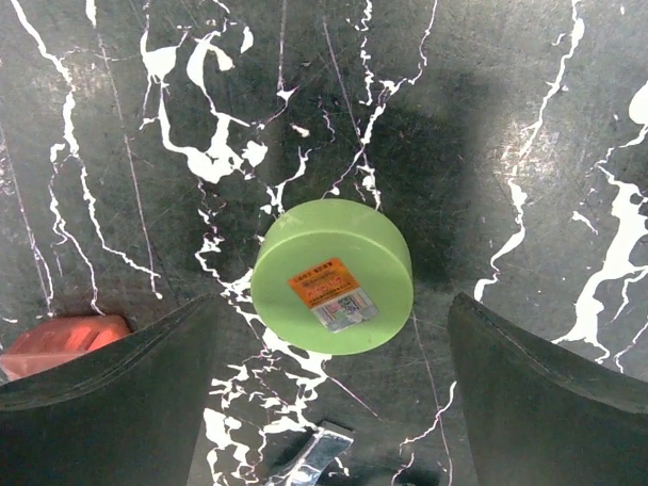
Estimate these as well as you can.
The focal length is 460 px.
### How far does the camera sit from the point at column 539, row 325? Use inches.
6.3

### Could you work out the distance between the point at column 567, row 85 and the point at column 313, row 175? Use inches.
2.8

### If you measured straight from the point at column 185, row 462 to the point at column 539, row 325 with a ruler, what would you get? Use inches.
4.8

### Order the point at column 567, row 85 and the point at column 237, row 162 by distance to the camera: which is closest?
point at column 567, row 85

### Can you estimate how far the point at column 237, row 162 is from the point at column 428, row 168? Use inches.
2.2

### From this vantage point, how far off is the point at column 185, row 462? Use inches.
4.6

